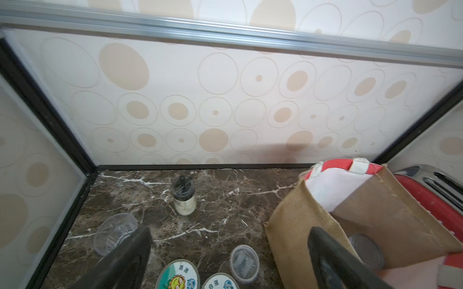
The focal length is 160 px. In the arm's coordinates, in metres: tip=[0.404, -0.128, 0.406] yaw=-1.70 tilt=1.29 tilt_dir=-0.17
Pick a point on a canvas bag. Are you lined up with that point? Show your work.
Canvas bag: pixel (288, 237)
Spot straight below the gripper: below the image
Gap right in the image ≈ 0.170 m
Gap up in the image ≈ 0.098 m
Image right, in the arm's axes = (cos(yaw), sin(yaw)) = (cos(-1.70), sin(-1.70)) = (-0.129, -0.992)
Image up, in the arm's axes = (-sin(yaw), cos(yaw)) = (0.992, -0.129)
Move = gap right × image right + gap up × image up = 0.170 × (-0.129, -0.992) + 0.098 × (0.992, -0.129) = (0.075, -0.181) m
New position = tip + move = (0.404, -0.128) + (0.075, -0.181) = (0.479, -0.309) m
Distance to move = √(0.075² + (-0.181)²) = 0.196 m
Lined up (within 0.02 m)? 0.196 ≥ 0.02, so no
